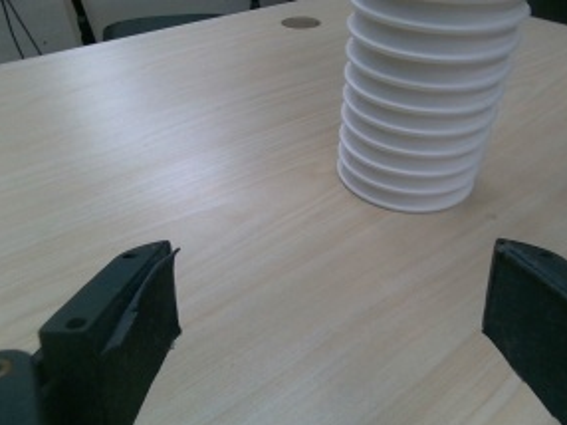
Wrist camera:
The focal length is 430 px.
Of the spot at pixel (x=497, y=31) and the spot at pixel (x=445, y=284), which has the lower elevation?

The spot at pixel (x=445, y=284)

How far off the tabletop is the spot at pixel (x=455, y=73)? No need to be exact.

About 82 millimeters

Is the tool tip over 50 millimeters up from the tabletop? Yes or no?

Yes

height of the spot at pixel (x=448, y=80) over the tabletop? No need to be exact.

About 79 millimeters

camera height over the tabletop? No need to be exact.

About 165 millimeters

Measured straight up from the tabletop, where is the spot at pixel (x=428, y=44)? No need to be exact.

About 95 millimeters

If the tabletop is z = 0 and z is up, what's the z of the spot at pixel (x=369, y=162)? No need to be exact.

About 28 millimeters

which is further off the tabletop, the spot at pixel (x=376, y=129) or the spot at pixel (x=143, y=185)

The spot at pixel (x=376, y=129)

